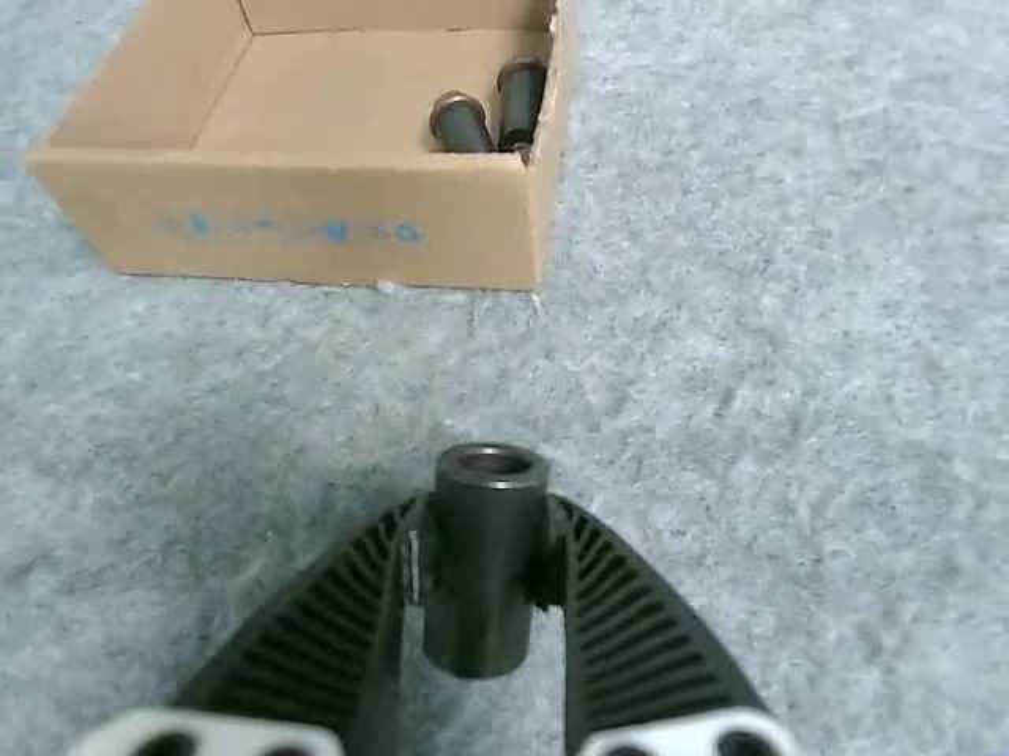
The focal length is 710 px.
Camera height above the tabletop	17.3 centimetres.
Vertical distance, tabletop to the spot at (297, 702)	9.2 centimetres.
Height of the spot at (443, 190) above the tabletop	4.2 centimetres.
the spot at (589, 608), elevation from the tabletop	7.3 centimetres.
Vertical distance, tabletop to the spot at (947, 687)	0.0 centimetres.
